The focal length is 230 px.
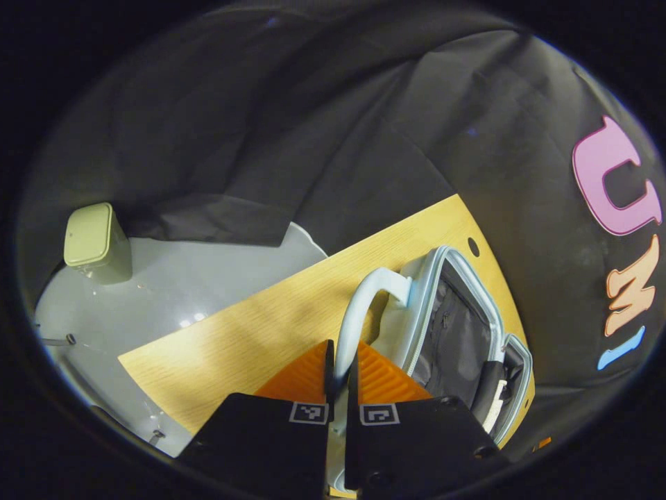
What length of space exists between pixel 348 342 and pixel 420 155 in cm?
60.7

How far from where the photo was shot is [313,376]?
0.089 meters

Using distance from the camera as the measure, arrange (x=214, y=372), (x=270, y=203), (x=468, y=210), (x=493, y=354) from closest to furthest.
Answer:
(x=214, y=372) < (x=493, y=354) < (x=468, y=210) < (x=270, y=203)

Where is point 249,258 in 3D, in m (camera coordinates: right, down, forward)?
(-0.348, 0.040, 0.877)

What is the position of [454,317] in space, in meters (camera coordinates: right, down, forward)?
(0.146, 0.093, 0.228)

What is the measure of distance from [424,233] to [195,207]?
0.653m

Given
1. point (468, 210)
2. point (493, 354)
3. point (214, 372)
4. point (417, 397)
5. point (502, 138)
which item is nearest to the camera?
point (417, 397)

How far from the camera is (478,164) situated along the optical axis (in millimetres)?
444

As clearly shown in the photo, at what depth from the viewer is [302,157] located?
0.596 meters

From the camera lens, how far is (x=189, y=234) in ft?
2.301

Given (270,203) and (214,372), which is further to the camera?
(270,203)

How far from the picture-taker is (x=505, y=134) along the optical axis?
1.122ft

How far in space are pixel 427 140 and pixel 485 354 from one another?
0.583 meters

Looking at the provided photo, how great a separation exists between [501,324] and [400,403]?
0.294m

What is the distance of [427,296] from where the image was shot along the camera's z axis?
16.6 cm

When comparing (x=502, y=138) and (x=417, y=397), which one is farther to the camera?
(x=502, y=138)

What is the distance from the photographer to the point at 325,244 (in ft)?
3.374

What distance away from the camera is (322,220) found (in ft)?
3.068

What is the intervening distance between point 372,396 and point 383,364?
2.9 cm

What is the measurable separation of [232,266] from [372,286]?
810mm

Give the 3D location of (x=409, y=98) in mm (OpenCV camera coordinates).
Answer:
(195, -463, 435)

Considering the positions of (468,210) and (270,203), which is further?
(270,203)

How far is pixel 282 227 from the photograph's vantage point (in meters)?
0.877
